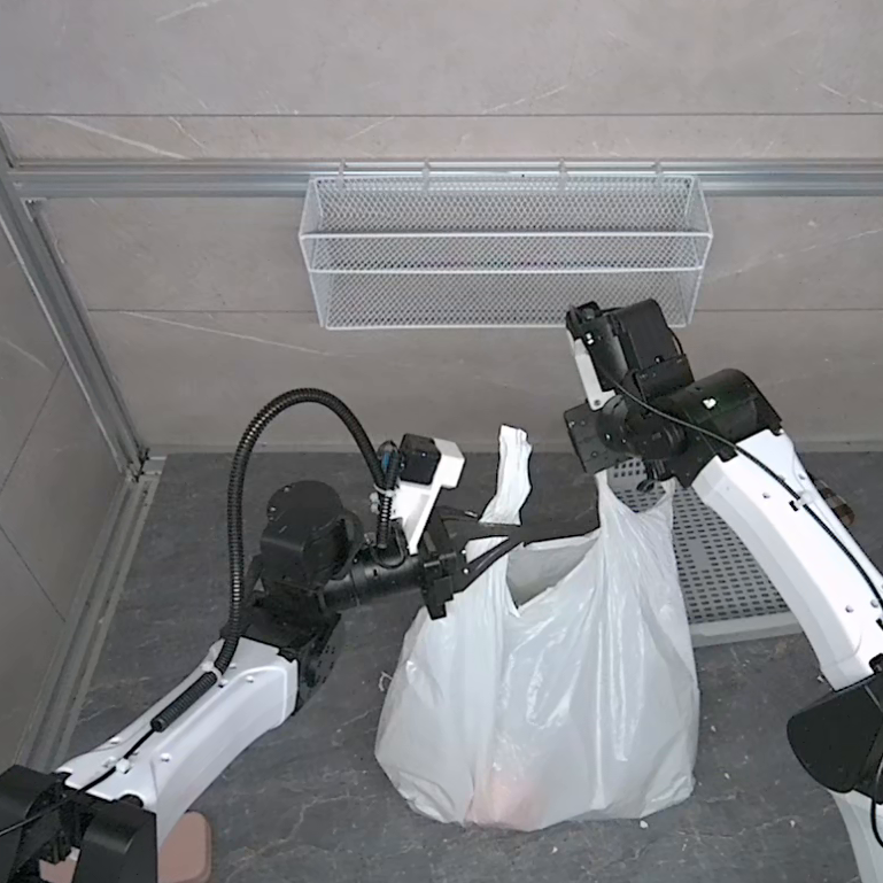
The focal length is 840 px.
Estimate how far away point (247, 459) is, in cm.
57.7
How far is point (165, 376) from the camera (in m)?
1.159
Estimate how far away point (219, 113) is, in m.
0.892
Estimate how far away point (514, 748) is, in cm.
81.2
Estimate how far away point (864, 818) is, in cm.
60.9
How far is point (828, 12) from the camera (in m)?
0.817
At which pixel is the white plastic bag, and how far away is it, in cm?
(551, 683), 82.0 cm
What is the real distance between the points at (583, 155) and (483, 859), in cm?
76.7
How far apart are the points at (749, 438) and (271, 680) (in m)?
0.380
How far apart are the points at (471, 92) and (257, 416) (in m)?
0.504
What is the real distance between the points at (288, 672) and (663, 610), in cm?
40.3
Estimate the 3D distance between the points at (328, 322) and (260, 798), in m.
0.537
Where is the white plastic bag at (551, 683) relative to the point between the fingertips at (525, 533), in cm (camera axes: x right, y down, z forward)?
2.9, 14.8, 8.0
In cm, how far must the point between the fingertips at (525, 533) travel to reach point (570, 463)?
9.3
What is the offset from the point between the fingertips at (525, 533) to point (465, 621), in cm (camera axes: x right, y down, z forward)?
-5.4, 8.1, 2.2
